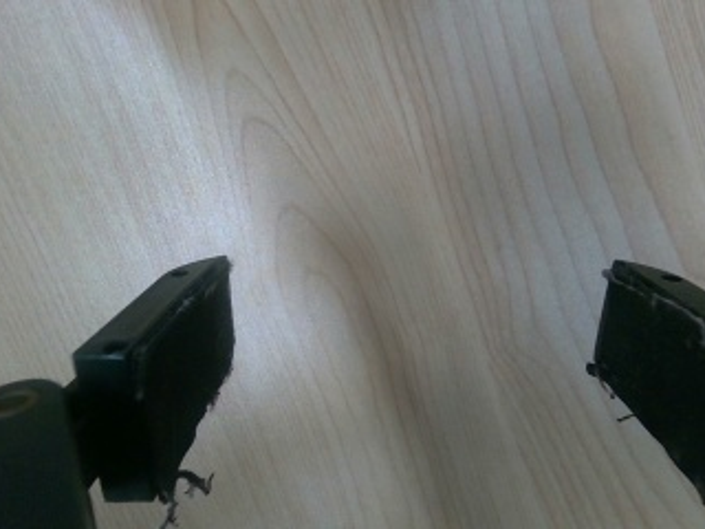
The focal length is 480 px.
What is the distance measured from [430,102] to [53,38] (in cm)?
11.6

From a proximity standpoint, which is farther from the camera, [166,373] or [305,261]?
[305,261]

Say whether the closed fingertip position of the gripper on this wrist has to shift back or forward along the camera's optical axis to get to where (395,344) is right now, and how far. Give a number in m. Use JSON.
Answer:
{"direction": "forward", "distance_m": 0.046}

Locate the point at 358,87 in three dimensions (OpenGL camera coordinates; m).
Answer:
(0.002, 0.055, -0.148)

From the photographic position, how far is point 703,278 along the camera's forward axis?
0.511 feet

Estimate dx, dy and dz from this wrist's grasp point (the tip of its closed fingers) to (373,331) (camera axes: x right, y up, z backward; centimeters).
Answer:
(-0.5, -1.4, -4.6)

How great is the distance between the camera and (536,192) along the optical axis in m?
0.152

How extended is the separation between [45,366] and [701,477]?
0.177 metres

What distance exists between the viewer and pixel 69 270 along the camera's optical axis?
0.154 m

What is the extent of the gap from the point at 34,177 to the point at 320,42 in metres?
0.098

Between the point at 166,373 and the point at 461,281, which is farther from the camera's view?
the point at 461,281

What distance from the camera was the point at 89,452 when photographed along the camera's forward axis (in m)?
0.067

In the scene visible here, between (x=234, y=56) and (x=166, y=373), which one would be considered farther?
(x=234, y=56)

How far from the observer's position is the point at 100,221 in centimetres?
15.3

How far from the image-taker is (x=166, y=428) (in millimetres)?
73

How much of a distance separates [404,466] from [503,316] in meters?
0.062

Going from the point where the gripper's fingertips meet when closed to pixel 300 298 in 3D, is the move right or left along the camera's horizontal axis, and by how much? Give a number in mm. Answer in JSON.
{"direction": "left", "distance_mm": 29}

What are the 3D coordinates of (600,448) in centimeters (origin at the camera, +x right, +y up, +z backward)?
(8.6, -6.4, -16.3)

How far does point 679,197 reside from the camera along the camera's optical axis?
0.152 meters

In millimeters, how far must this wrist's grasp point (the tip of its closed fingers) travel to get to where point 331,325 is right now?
50

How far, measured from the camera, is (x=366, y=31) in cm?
14.6

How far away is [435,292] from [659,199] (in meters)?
0.079

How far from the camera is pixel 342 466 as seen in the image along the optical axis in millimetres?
163

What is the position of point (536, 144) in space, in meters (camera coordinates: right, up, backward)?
(0.059, 0.038, -0.150)

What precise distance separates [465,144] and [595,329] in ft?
0.248
